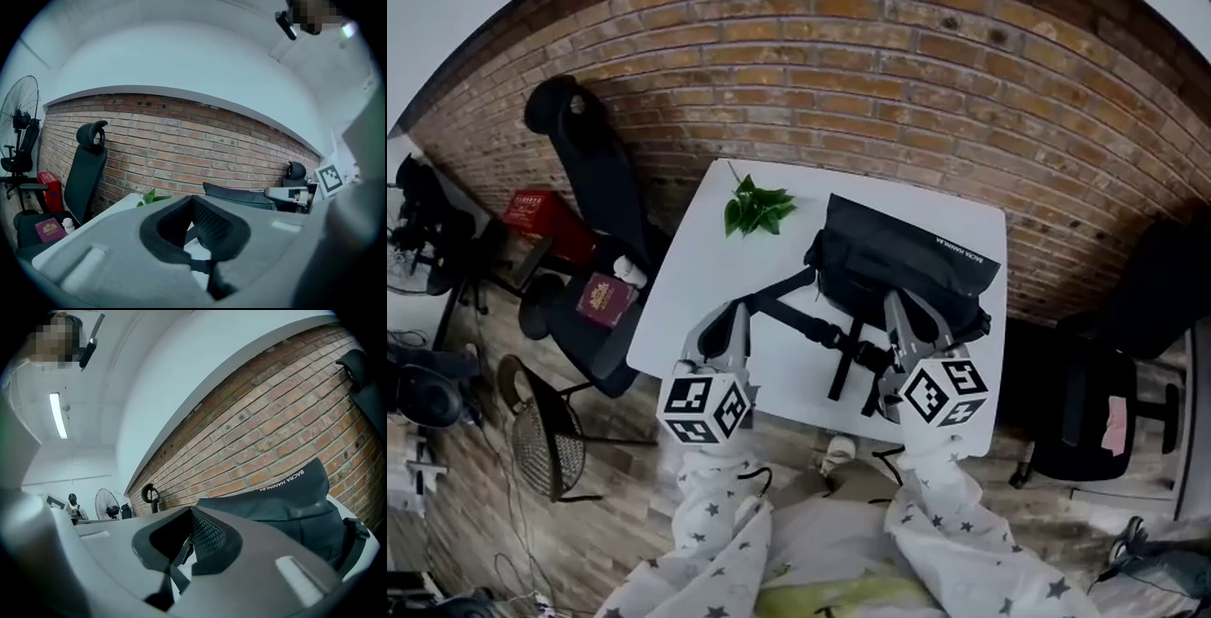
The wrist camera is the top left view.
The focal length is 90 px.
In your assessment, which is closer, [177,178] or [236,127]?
[177,178]

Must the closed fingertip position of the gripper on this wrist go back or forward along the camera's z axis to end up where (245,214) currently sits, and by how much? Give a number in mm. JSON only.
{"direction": "back", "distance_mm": 52}

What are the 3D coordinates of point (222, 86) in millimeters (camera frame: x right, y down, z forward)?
(192, -415, 486)

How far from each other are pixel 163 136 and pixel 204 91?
1.221ft

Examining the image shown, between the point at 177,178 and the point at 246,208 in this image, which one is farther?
the point at 177,178

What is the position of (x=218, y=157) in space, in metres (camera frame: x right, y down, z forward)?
(0.180, 0.034, 0.597)

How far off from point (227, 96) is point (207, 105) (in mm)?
165

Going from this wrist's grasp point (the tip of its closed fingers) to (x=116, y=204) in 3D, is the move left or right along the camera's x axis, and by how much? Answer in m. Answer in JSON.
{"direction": "left", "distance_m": 0.382}

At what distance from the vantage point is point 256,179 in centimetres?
62.1

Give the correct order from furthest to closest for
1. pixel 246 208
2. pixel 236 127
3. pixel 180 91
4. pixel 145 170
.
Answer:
1. pixel 236 127
2. pixel 145 170
3. pixel 180 91
4. pixel 246 208

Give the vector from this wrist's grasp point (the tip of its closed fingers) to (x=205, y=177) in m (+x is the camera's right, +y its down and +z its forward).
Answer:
(0.084, 0.109, 0.465)

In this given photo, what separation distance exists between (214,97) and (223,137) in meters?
0.275

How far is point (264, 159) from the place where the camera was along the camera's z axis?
2.121 feet

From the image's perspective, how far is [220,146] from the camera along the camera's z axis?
605 millimetres

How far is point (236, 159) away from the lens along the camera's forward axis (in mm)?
613

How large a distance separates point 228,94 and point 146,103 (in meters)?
0.559

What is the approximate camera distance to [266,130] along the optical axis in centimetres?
67.3

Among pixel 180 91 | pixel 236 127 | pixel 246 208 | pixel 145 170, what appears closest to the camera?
pixel 246 208

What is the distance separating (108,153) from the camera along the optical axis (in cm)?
50.6

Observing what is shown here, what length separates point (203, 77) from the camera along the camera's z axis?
0.475 metres

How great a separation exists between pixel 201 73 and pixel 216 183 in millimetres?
736

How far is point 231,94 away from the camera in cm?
49.1

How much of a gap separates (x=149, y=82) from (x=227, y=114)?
1.887ft

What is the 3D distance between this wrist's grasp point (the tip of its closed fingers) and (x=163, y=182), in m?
0.487

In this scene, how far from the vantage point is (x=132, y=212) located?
0.061 meters

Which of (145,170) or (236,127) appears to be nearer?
(145,170)

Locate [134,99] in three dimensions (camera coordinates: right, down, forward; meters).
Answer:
(-0.431, -0.398, 0.559)
